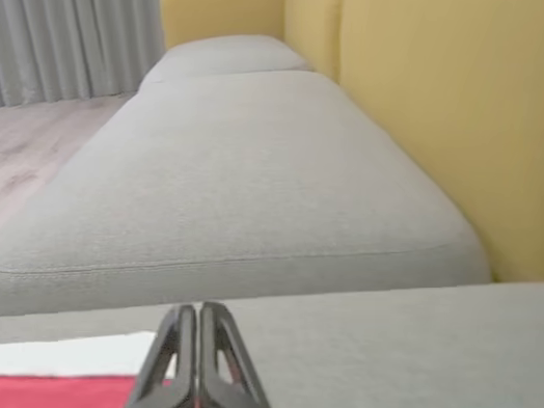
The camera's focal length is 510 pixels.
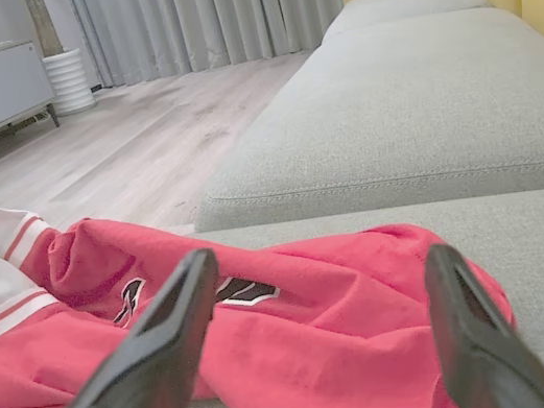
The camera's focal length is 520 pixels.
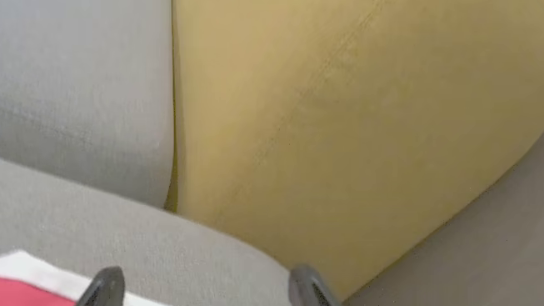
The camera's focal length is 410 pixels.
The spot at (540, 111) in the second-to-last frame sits 57.3 centimetres from the camera.
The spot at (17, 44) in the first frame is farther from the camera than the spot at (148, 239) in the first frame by 276.5 centimetres.
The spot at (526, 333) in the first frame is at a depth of 32.5 centimetres.
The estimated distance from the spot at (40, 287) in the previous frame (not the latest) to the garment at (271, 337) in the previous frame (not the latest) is 17.9 centimetres.
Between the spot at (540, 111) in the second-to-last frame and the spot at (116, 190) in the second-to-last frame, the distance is 146.9 centimetres.
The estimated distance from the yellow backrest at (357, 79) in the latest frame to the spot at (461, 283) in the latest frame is 29.0 centimetres.
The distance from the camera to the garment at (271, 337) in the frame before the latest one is 23.2 centimetres.
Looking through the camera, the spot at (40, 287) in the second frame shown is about 33.5 centimetres away.
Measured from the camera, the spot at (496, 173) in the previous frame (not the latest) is 53.1 centimetres away.
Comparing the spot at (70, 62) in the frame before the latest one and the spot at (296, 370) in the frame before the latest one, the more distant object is the spot at (70, 62) in the frame before the latest one.
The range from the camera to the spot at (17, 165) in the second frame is 242.4 centimetres.
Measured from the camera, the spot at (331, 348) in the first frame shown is 30.1 centimetres away.
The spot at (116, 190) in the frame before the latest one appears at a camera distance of 178.4 centimetres.
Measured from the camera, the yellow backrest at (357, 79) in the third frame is 42.4 centimetres away.
